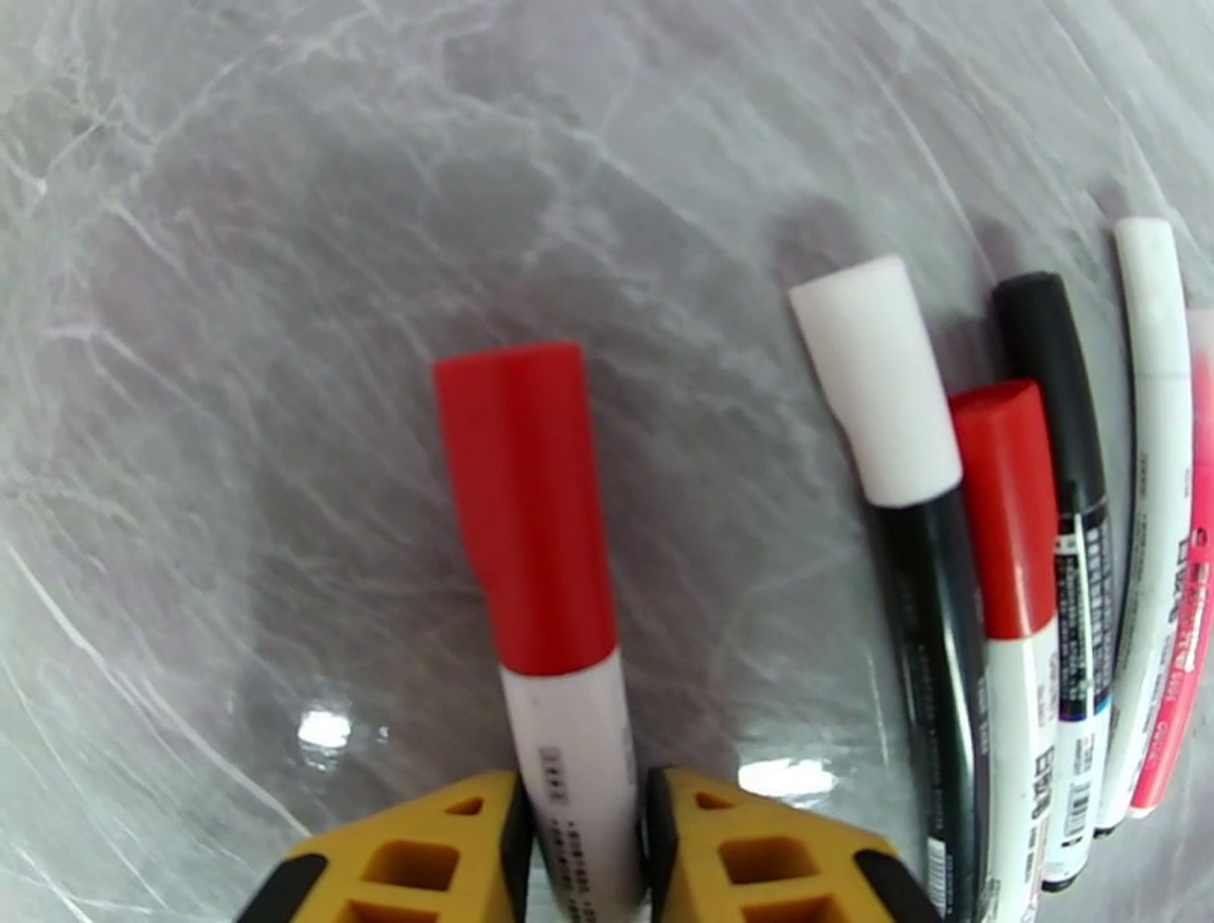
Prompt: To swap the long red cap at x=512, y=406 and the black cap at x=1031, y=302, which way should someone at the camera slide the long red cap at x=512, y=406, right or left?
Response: Right.

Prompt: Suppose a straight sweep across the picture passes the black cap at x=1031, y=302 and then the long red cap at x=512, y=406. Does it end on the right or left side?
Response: Left.

